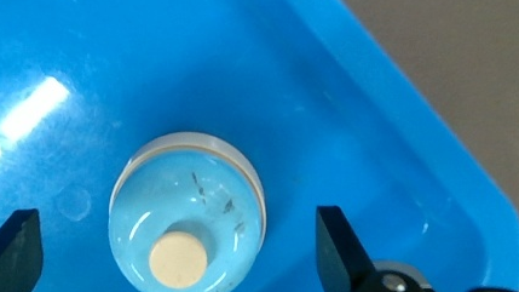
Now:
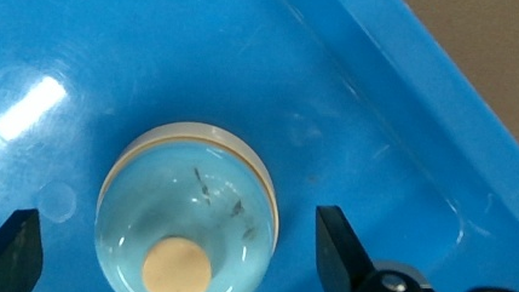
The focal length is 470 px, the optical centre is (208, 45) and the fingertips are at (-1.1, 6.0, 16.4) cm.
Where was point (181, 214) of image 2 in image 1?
[181, 212]
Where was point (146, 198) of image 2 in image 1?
[152, 198]
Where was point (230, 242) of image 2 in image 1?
[223, 235]
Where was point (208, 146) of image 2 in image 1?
[204, 153]
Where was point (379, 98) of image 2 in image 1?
[350, 109]
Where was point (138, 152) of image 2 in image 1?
[145, 158]
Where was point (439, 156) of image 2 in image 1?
[403, 159]
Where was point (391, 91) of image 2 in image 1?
[358, 103]
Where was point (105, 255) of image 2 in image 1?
[118, 247]
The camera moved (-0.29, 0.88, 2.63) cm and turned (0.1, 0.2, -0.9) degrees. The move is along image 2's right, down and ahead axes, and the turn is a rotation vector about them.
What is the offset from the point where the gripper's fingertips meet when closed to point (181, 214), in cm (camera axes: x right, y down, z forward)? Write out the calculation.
In image 1: (181, 212)
Lens distortion: small
Corrected for the turn = (181, 212) rotated by (-0.1, -0.2, 0.9) degrees = (177, 213)
Disparity in x = 177 - 181 = -4 px, too small to triangulate
Depth by eye ≈ 14.4 cm
Right of the camera = (x - centre x) * depth / focal length = (181 - 208) * 14.4 / 470 = -0.8 cm
Down from the camera = (y - centre y) * depth / focal length = (214 - 45) * 14.4 / 470 = 5.2 cm
From the fingertips = (right, down, depth) - fingertips = (-0.8, 5.2, 14.4) - (-1.1, 6.0, 16.4) = (0.3, -0.8, -2.0) cm
Would the fingertips close on that exact spot? yes
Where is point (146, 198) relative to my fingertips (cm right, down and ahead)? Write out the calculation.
In image 1: (152, 198)
Lens distortion: small
Corrected for the turn = (152, 198) rotated by (-0.1, -0.2, 0.9) degrees = (148, 198)
Disparity in x = 148 - 146 = 2 px, too small to triangulate
Depth by eye ≈ 14.6 cm
Right of the camera = (x - centre x) * depth / focal length = (146 - 208) * 14.6 / 470 = -1.9 cm
Down from the camera = (y - centre y) * depth / focal length = (198 - 45) * 14.6 / 470 = 4.8 cm
From the fingertips = (right, down, depth) - fingertips = (-1.9, 4.8, 14.6) - (-1.1, 6.0, 16.4) = (-0.8, -1.2, -1.8) cm
Would the fingertips close on that exact spot? maybe
